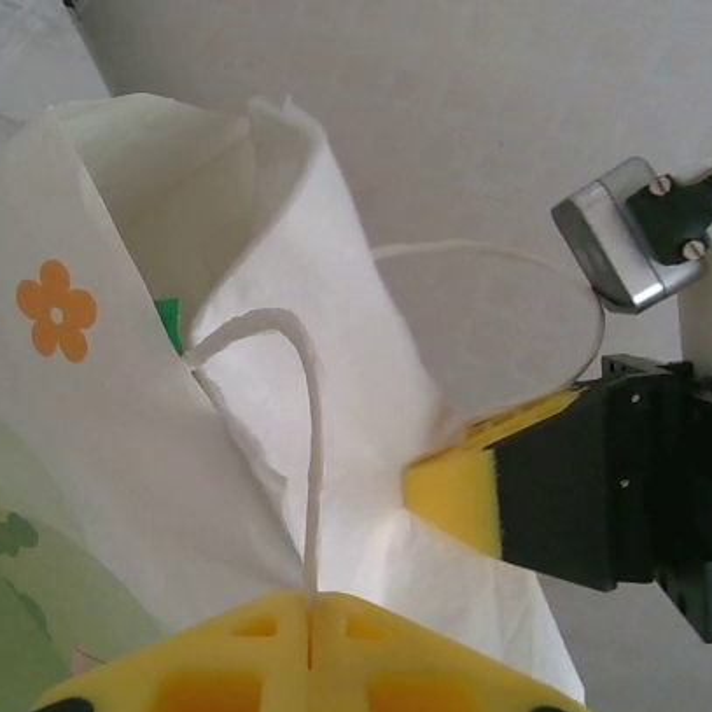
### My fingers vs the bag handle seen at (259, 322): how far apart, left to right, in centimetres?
Should be 1.4 centimetres to the left.

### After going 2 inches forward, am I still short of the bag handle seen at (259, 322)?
yes

